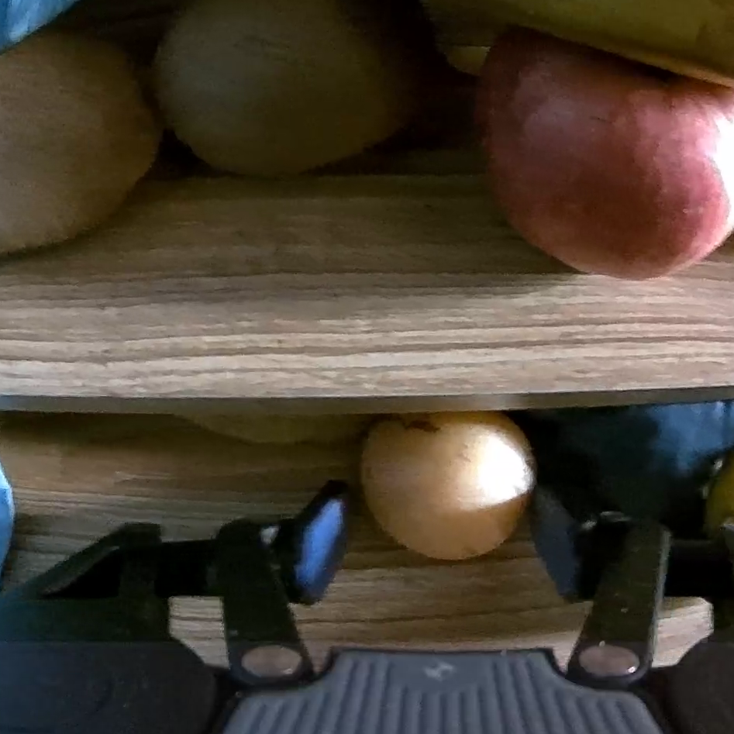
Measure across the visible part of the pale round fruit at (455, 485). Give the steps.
True size ≈ 4.4 cm
Edges: (362, 485), (532, 485)
Size in the image = 532 - 362 = 170 px
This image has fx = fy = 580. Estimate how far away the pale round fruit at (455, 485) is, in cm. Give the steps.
Depth = focal length · true size / size in the image = 580 · 4.4 / 170 = 15.0 cm
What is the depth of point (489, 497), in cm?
14.1
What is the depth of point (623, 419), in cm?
13.9
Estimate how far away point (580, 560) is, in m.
0.100
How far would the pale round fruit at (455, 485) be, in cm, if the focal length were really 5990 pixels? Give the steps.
Depth = focal length · true size / size in the image = 5990 · 4.4 / 170 = 155.0 cm
